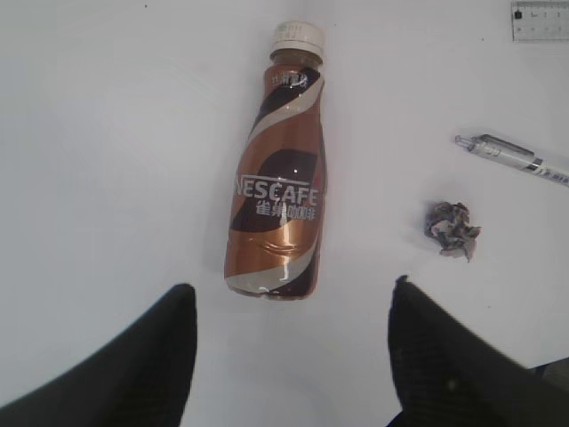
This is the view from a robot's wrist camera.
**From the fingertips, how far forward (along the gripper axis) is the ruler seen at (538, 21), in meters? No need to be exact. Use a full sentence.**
Along the tool axis, the ruler seen at (538, 21) sits beyond the tool tip by 0.24 m.

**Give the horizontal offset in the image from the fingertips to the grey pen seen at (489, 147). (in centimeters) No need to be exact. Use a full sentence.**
Relative to the jaws, the side-to-side position of the grey pen seen at (489, 147) is 14 cm right.

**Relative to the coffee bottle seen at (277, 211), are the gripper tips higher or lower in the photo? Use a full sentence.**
The gripper tips are lower in the photo.

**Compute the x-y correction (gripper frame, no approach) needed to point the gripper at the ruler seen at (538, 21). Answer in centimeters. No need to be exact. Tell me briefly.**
The gripper should go 18 cm right and 8 cm up.

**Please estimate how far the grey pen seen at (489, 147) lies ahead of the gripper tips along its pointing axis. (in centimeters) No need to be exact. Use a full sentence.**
For the fingertips to be even with the grey pen seen at (489, 147), the arm must advance 20 cm.

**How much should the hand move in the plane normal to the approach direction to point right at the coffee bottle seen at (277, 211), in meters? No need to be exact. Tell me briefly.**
Go 0.01 m left and 0.02 m down.

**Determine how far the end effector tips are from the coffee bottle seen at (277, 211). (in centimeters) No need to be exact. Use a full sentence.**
From the end effector fingertips to the coffee bottle seen at (277, 211) it is 13 cm.

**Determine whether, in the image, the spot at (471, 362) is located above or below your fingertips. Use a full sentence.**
The spot at (471, 362) appears below the fingertips in the image.

